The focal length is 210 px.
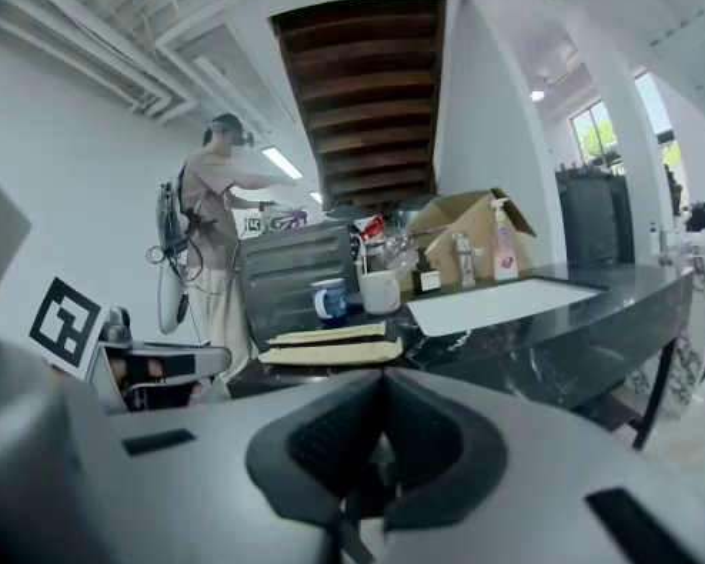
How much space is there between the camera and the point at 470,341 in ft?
0.873

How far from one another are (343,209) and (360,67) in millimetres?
1230

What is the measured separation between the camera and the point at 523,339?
227mm

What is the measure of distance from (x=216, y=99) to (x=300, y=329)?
218.7 centimetres

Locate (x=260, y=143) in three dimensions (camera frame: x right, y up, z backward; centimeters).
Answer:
(-122.6, 171.4, -236.0)

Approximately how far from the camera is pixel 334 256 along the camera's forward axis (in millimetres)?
850

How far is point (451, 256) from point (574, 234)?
923mm

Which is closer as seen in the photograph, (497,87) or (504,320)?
(504,320)

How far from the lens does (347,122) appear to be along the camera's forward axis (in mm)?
1655

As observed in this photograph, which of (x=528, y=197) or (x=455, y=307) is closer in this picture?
(x=455, y=307)

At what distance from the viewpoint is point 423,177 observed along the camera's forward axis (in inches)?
88.41

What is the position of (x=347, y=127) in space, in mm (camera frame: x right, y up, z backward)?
(-88, 1445, -1744)

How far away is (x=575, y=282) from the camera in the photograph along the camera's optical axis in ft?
1.180

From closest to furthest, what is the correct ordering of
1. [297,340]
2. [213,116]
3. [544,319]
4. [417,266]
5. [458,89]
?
[544,319] → [297,340] → [417,266] → [458,89] → [213,116]

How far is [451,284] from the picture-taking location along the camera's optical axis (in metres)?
0.657

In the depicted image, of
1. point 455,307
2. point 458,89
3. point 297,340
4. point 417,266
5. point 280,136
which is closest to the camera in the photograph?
point 297,340

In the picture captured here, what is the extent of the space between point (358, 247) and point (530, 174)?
100.6cm

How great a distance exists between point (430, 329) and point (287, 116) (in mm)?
2598

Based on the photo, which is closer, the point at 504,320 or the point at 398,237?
the point at 504,320

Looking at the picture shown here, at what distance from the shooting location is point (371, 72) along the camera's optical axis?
1.324 meters

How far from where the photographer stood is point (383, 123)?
171.2 centimetres

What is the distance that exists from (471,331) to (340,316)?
0.920 feet

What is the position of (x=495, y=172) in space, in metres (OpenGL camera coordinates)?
(0.935, 0.722, -1.113)
